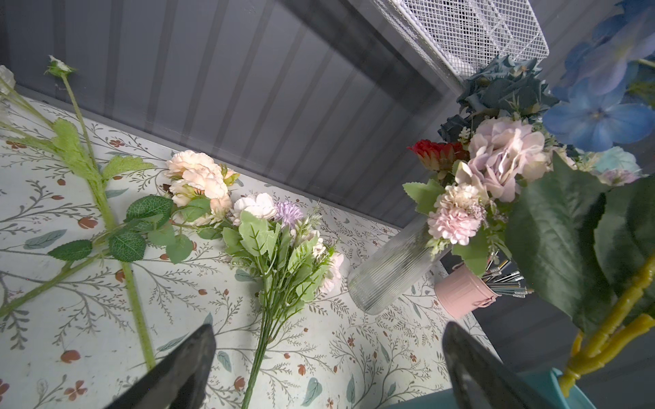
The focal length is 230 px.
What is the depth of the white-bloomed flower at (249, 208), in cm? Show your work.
True size ≈ 5.4 cm
Opposite edges: (232, 213), (274, 203)
Size in the image = √((274 - 232)² + (213 - 203)²) = 43 px
Depth = focal length × true size / size in the image = 230 × 5.4 / 43 = 28.9 cm
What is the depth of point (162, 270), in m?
0.270
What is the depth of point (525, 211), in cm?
18.7
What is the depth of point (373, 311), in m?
0.407
